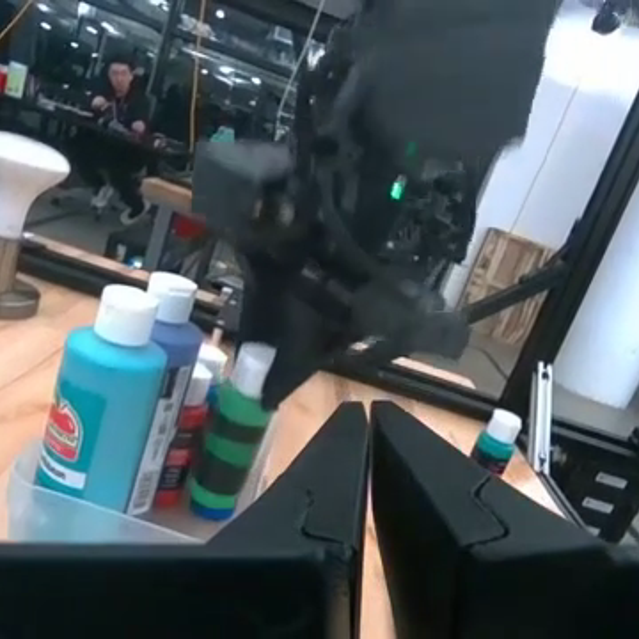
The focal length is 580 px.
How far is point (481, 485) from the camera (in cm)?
7.0
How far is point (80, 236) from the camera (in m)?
3.425
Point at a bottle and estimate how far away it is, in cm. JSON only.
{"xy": [112, 370], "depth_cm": 27.1}
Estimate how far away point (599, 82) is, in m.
3.950
